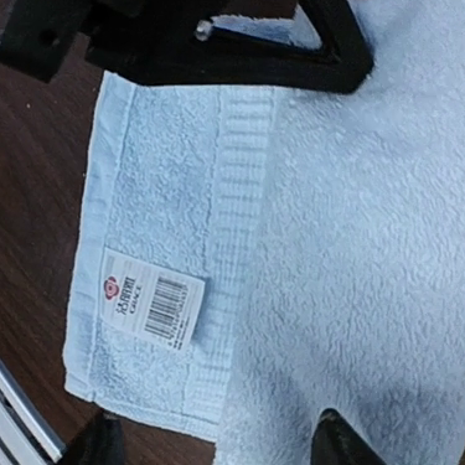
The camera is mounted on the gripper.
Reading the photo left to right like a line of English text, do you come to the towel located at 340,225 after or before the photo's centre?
after

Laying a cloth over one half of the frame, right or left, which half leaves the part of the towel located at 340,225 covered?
right

